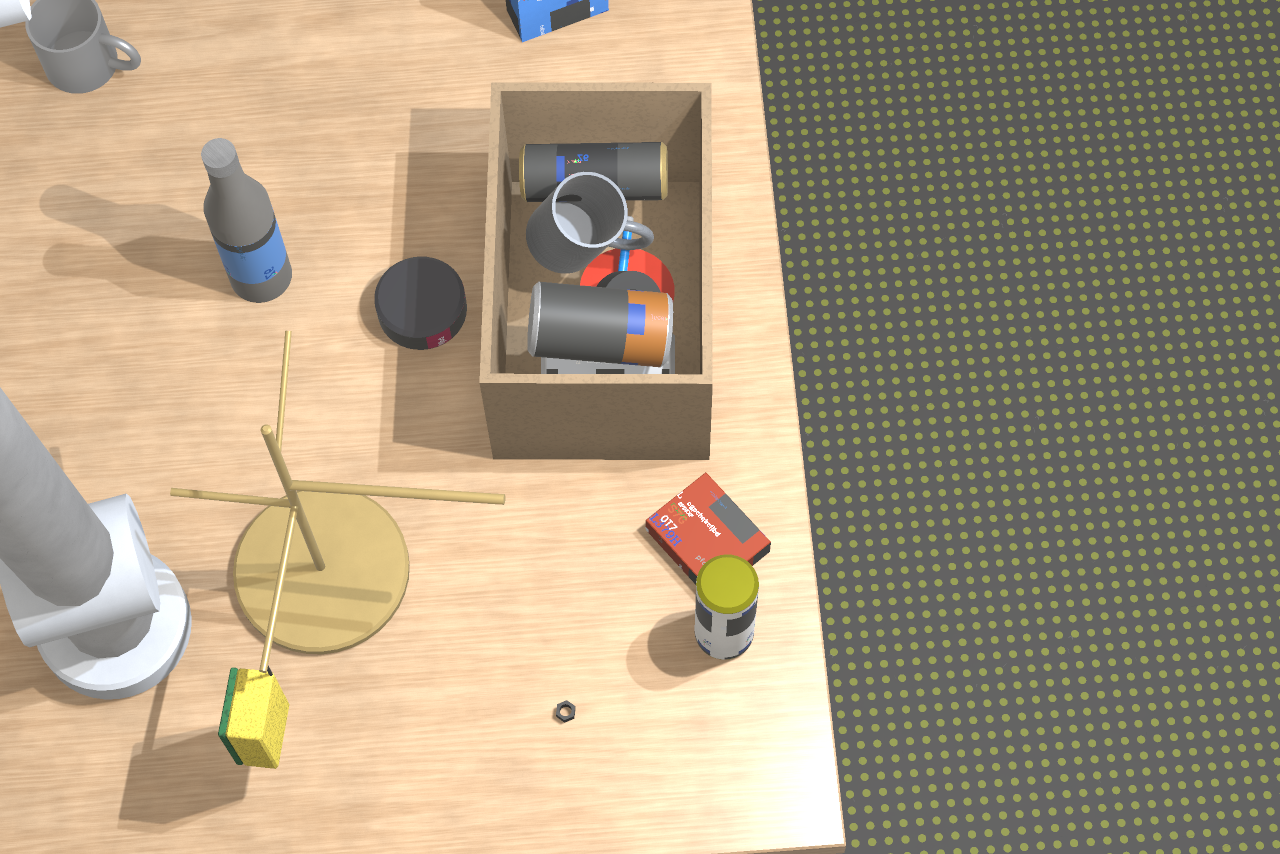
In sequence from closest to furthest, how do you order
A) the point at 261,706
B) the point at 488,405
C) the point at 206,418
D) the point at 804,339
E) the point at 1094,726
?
the point at 261,706, the point at 488,405, the point at 206,418, the point at 1094,726, the point at 804,339

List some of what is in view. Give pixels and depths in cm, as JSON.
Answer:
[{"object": "mug", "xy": [76, 45], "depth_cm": 234.6}]

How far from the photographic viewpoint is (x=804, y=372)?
9.700 feet

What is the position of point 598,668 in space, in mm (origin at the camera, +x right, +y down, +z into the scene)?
(-37, 215, 2086)

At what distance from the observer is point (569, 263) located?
2.12 metres

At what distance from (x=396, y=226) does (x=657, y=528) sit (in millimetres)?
411

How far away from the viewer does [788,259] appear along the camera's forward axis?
302.1 cm

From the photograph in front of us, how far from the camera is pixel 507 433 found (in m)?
2.11

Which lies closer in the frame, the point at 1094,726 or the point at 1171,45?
the point at 1094,726

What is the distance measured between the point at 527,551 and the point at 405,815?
0.866ft

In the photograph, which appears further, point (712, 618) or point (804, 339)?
point (804, 339)

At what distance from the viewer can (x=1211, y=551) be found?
285.5cm

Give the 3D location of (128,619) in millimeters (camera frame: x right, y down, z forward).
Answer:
(-429, 162, 1969)

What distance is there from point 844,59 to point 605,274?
1.08 meters

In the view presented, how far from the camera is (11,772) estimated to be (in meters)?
2.05

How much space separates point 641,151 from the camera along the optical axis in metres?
2.13

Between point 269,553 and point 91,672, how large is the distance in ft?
0.62

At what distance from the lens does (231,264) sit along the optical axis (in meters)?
2.17
